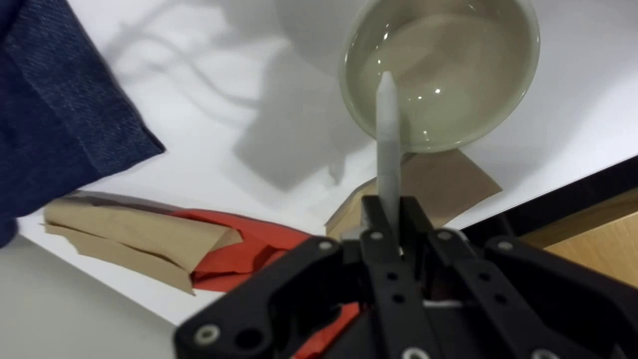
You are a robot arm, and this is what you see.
Looking at this photo, would you say the bowl near (465, 73) is nearer to the camera than pixel (60, 164)?
Yes.
Estimate how far from the lens pixel (533, 193) is. (in cm) Just the number.
39.4
Depth estimate for pixel (73, 165), please. (in cm) Just the number.
40.9
How far apart are the bowl near (465, 73) and pixel (73, 165) in real space, point to point in cm? Just the number.
41.7
Is the distance from the camera to pixel (441, 258) greater than the distance to pixel (502, 47)?
No.
For this image, determine the depth of pixel (164, 125). (in cm) Just the number.
37.2
What's the range from the camera to pixel (324, 20) in cm? Just the number.
29.7
